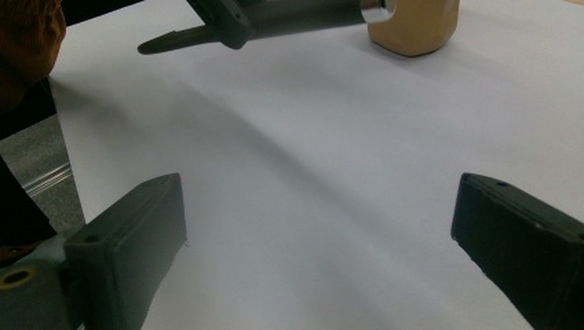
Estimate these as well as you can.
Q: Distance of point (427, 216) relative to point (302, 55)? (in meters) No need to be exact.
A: 0.21
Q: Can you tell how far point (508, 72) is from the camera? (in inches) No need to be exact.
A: 10
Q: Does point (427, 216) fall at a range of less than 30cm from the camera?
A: yes
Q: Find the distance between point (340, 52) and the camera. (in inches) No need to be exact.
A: 12
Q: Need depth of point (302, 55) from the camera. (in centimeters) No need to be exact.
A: 32
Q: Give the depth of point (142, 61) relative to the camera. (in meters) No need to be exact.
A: 0.36
